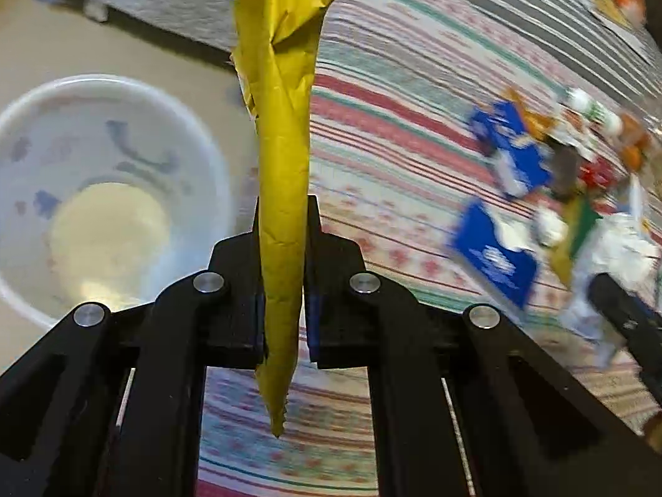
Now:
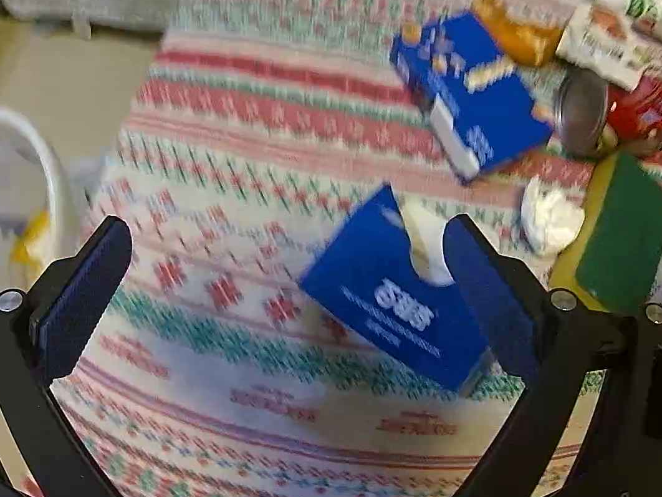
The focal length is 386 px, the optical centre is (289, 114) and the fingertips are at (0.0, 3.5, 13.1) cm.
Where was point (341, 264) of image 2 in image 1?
[467, 236]
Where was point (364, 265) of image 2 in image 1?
[477, 238]
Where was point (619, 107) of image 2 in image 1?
[586, 170]
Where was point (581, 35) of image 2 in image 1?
[561, 125]
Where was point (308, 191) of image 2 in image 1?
[436, 195]
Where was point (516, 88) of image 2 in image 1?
[534, 151]
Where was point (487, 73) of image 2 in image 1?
[522, 140]
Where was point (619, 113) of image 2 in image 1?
[586, 174]
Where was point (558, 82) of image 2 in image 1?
[545, 152]
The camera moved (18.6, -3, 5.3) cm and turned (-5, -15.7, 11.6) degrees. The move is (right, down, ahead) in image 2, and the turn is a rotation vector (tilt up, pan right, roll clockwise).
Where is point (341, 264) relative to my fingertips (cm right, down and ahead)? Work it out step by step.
In image 1: (467, 236)
Lens distortion: too large to triangulate
Depth by eye ≈ 15.7 cm
Right of the camera ≈ 2.3 cm
Down from the camera ≈ 6.5 cm
From the fingertips = (right, down, depth) - fingertips = (2.3, 6.5, 15.7) - (0.0, 3.5, 13.1) = (2.3, 3.0, 2.6) cm
Between the fingers? no
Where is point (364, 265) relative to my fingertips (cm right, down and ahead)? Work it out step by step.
In image 1: (477, 238)
Lens distortion: too large to triangulate
Depth by eye ≈ 15.5 cm
Right of the camera ≈ 3.2 cm
Down from the camera ≈ 6.5 cm
From the fingertips = (right, down, depth) - fingertips = (3.2, 6.5, 15.5) - (0.0, 3.5, 13.1) = (3.2, 3.0, 2.4) cm
Between the fingers? no
